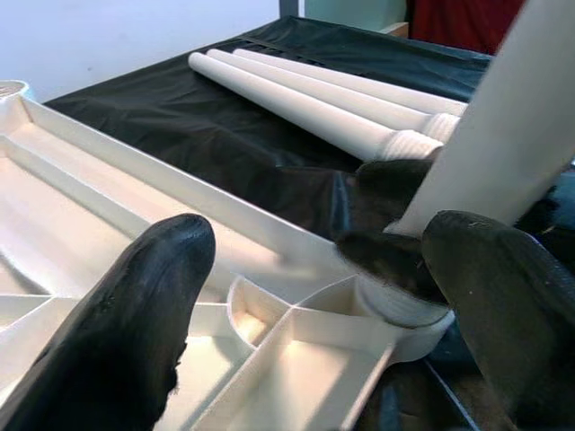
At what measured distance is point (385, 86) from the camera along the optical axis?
1.379ft

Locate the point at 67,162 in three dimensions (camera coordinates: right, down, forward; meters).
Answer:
(-0.204, -0.047, 0.328)

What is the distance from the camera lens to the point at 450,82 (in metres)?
0.499

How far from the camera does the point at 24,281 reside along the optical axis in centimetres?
23.1

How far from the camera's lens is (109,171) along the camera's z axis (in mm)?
316

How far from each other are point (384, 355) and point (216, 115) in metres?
0.348

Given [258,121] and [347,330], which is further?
[258,121]

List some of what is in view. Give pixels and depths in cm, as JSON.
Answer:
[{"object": "corner socket", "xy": [395, 305], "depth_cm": 17.8}]

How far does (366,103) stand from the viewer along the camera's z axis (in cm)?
38.7

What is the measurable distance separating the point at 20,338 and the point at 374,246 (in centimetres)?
18.8

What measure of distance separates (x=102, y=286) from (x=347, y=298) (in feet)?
0.524

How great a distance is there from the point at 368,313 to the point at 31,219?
26.5 cm

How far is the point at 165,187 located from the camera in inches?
11.58

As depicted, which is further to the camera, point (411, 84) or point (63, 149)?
point (411, 84)

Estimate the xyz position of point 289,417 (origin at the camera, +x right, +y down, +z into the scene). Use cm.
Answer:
(-0.1, 9.2, 16.5)

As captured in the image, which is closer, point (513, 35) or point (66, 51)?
point (513, 35)

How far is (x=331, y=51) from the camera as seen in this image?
1.927ft

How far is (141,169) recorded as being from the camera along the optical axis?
30.5cm
